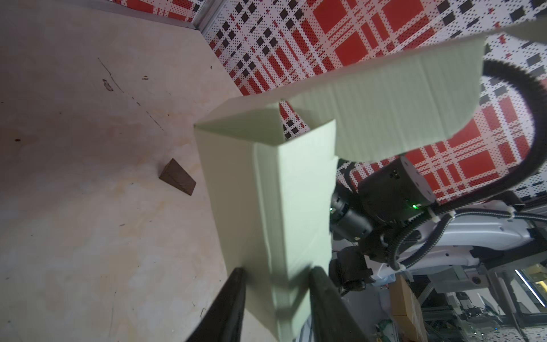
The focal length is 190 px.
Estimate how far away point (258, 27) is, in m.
0.612
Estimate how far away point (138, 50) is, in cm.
39.7
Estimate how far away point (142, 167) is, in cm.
30.9
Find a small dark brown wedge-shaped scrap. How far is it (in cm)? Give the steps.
Location: (173, 175)
Endpoints: (164, 167), (195, 185)
Size in the image = sqrt((195 - 164)**2 + (185 - 167)**2) = 36 px
Real size ~ 6.3 cm
Distance from the camera = focal length * real size / size in the image = 190 * 6.3 / 36 = 33.2 cm
